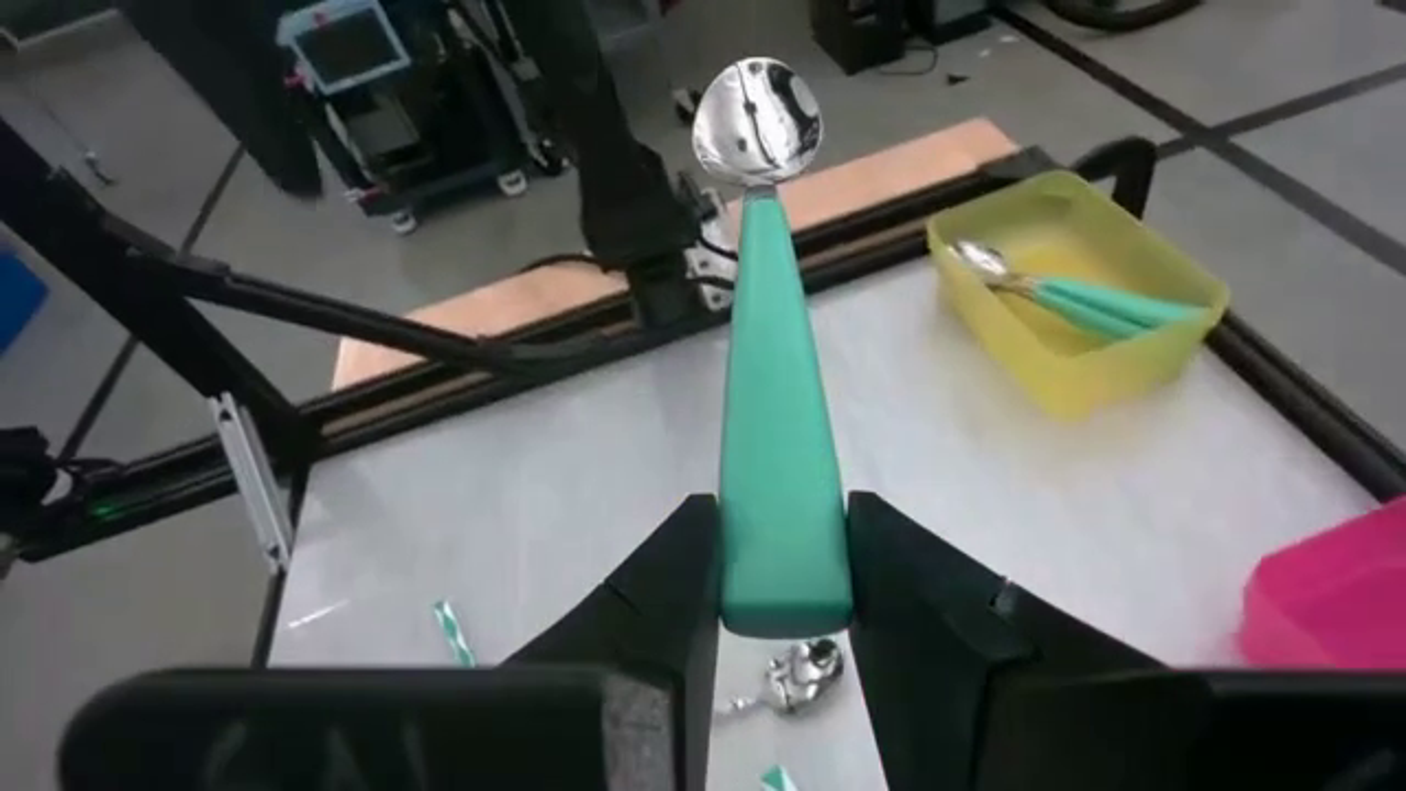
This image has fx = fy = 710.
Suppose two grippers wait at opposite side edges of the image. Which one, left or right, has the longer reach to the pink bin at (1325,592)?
Left.
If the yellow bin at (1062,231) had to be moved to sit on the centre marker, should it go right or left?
Left.
